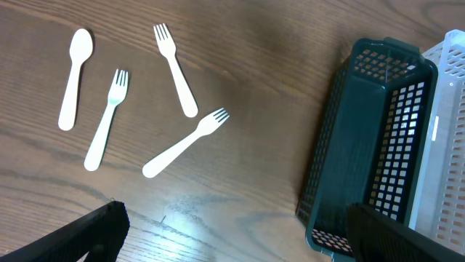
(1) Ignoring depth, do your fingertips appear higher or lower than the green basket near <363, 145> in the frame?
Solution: Lower
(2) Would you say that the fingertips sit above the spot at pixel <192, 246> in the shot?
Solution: Yes
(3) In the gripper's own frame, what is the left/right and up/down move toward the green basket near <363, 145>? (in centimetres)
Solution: 21.9 centimetres to the right / 12.5 centimetres down
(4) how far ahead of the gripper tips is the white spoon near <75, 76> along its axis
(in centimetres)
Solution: Roughly 29.8 centimetres
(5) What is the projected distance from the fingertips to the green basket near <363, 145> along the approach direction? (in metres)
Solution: Roughly 0.277 metres
